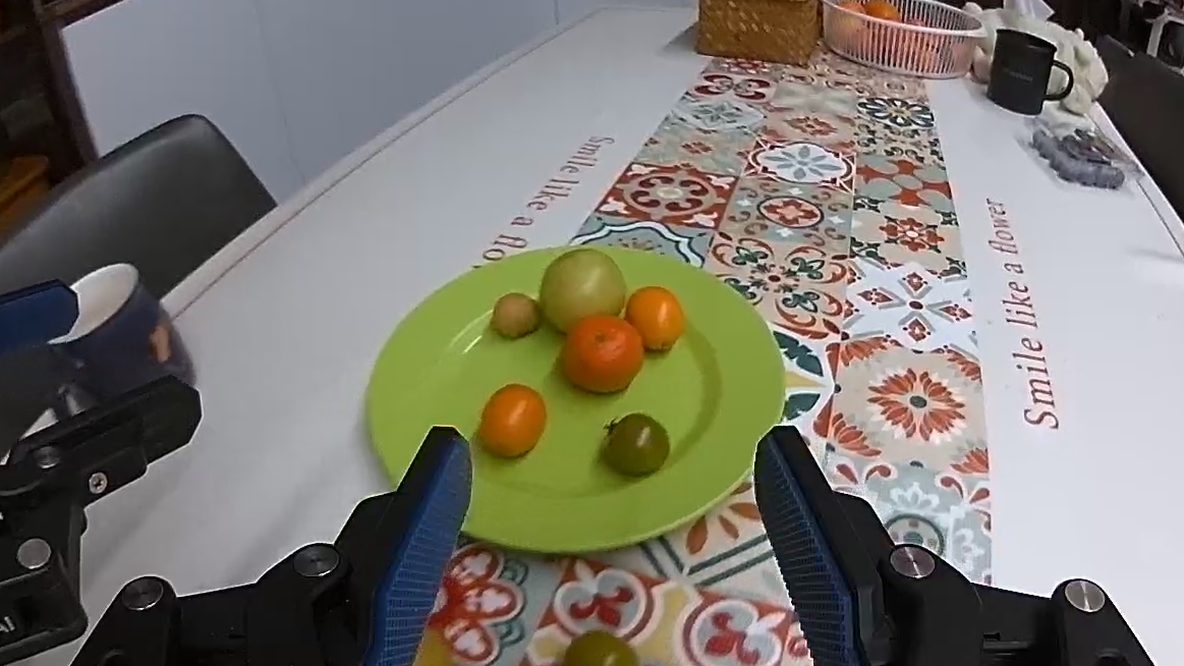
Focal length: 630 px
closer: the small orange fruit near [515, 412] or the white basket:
The small orange fruit.
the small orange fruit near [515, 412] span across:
3.0 cm.
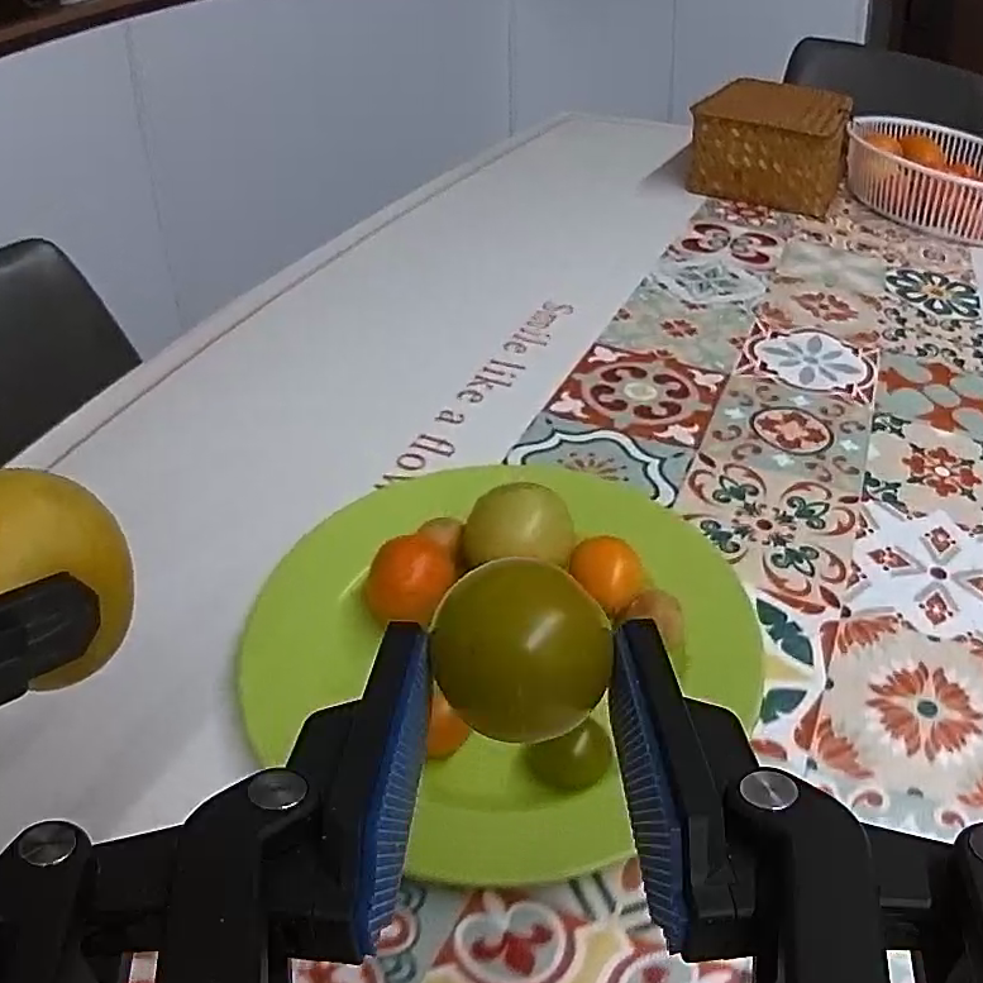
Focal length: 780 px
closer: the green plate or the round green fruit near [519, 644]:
The round green fruit.
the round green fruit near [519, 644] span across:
2.9 cm.
